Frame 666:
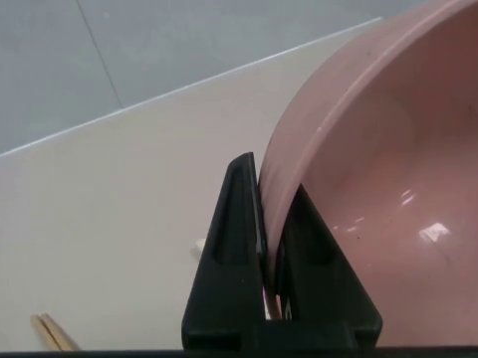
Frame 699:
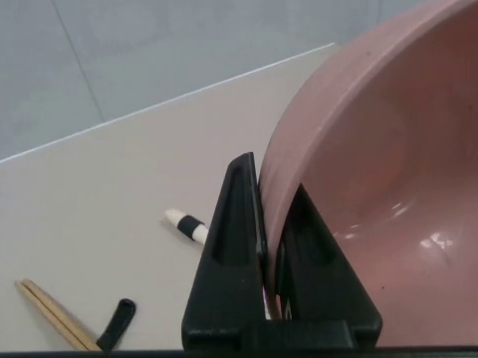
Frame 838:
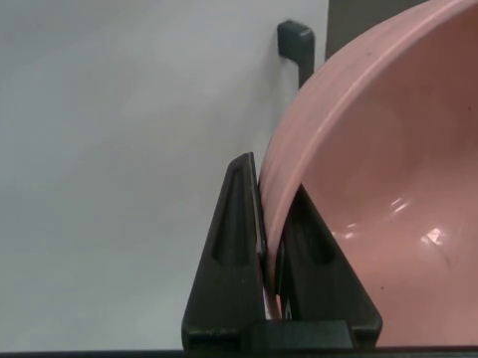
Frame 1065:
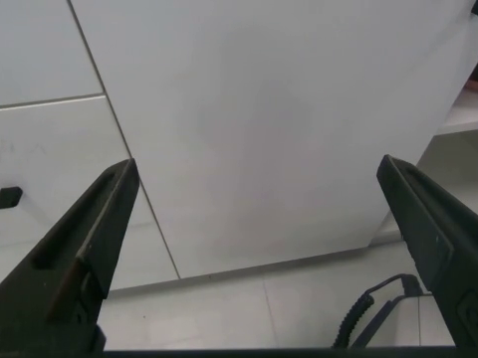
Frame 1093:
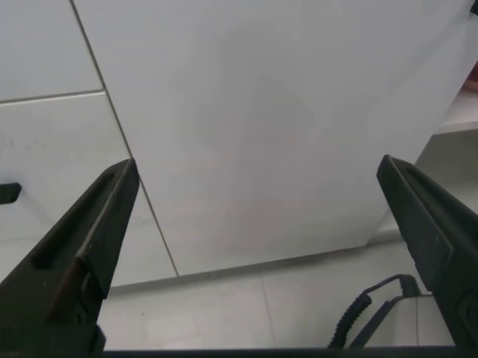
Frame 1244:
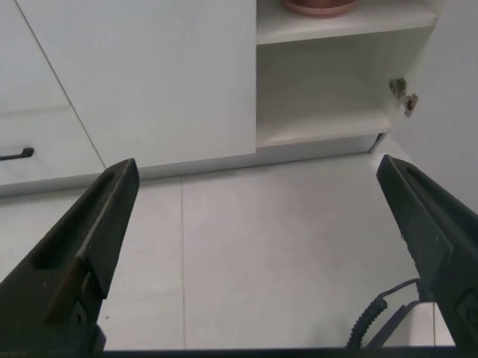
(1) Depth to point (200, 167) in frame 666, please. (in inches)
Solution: 16.4 inches
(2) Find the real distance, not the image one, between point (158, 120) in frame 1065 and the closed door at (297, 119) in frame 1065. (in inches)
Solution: 5.7 inches
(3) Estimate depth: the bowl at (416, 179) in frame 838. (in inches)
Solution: 6.1 inches
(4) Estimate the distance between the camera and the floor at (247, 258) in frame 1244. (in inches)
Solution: 30.0 inches
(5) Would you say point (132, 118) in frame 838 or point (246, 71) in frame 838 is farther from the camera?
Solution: Point (246, 71) in frame 838
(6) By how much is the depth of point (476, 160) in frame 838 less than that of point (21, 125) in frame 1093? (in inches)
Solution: 6.0 inches
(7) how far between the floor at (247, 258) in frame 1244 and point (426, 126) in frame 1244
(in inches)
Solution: 19.9 inches
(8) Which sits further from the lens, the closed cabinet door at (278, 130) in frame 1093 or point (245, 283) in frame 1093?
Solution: Point (245, 283) in frame 1093
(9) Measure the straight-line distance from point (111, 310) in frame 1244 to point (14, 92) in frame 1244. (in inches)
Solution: 18.8 inches
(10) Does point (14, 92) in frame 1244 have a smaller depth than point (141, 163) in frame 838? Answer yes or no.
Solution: No
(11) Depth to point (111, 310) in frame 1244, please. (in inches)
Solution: 27.3 inches
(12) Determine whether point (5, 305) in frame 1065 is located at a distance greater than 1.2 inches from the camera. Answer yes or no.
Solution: Yes
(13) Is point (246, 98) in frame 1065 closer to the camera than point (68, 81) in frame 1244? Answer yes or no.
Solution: Yes
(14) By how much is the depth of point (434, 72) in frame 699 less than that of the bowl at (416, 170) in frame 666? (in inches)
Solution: 1.1 inches
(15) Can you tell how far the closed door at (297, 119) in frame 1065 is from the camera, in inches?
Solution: 13.8 inches
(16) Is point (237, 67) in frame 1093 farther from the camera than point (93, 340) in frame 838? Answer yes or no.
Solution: Yes
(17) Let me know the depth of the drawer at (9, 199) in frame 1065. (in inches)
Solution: 13.6 inches
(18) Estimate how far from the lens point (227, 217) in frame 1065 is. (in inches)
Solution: 18.6 inches
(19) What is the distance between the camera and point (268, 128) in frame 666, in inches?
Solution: 18.5 inches
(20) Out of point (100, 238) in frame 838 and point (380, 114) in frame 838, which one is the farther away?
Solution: Point (100, 238) in frame 838
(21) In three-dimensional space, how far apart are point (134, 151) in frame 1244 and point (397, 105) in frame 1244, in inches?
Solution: 25.6 inches
